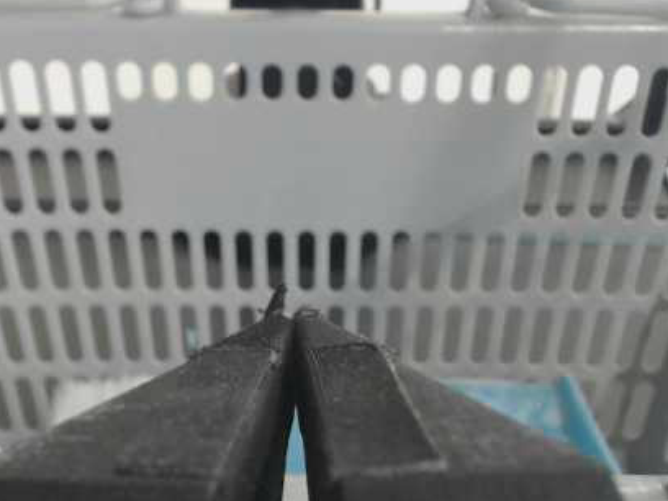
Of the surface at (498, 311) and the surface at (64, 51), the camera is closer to the surface at (64, 51).
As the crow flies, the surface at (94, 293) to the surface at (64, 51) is 5 in.
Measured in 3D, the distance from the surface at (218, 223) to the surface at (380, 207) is 3 in.
